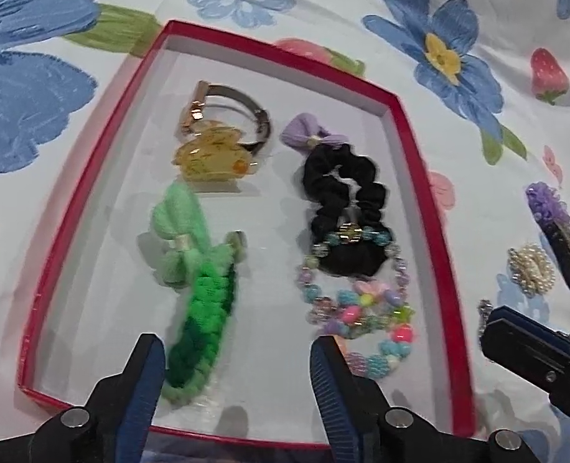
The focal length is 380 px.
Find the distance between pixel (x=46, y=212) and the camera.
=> 16 cm
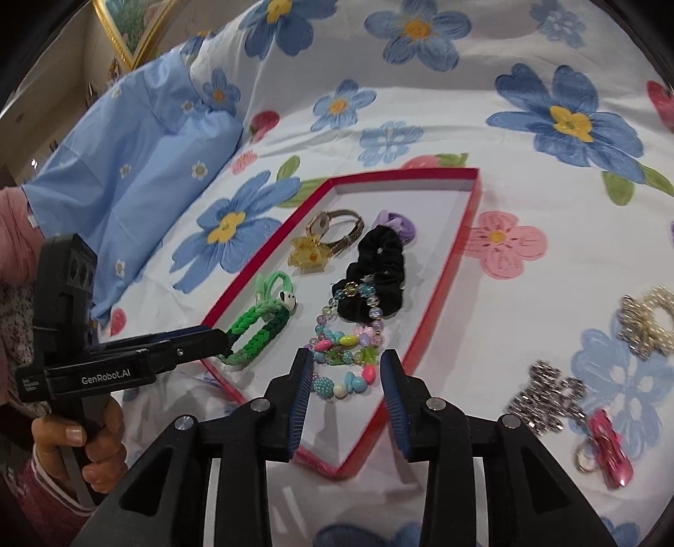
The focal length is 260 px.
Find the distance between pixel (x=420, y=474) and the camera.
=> 11 cm
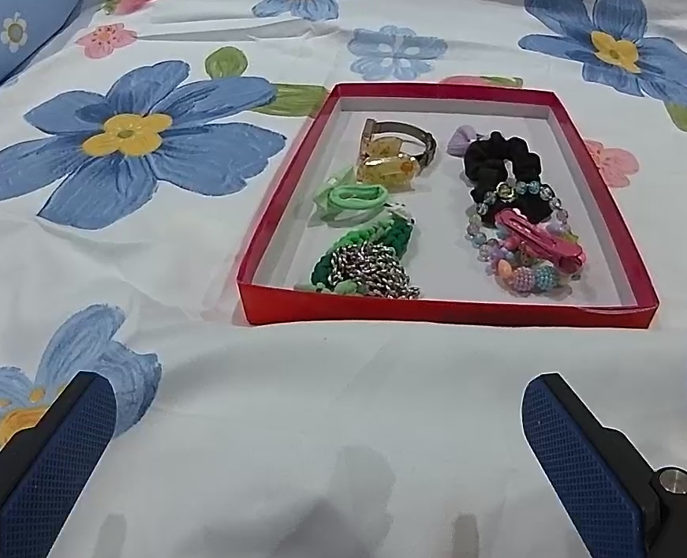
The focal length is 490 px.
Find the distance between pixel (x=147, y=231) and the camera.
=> 29 cm
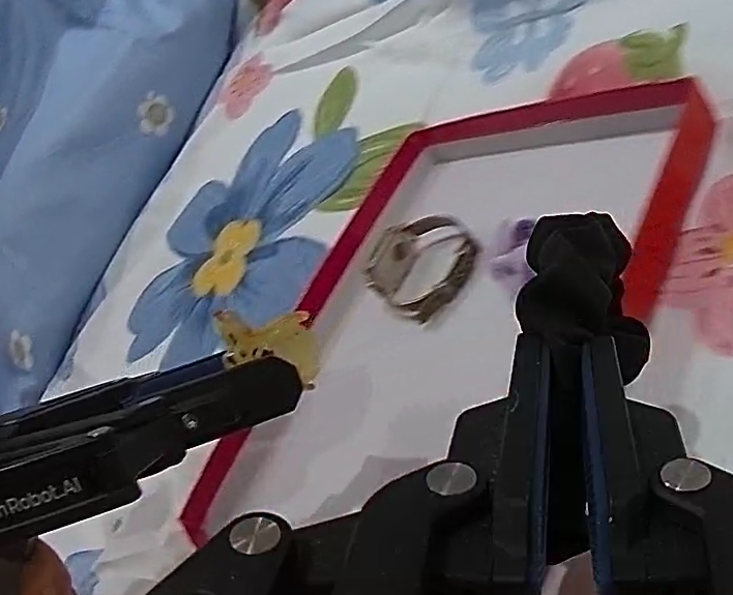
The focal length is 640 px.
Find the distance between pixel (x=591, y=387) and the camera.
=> 10 cm
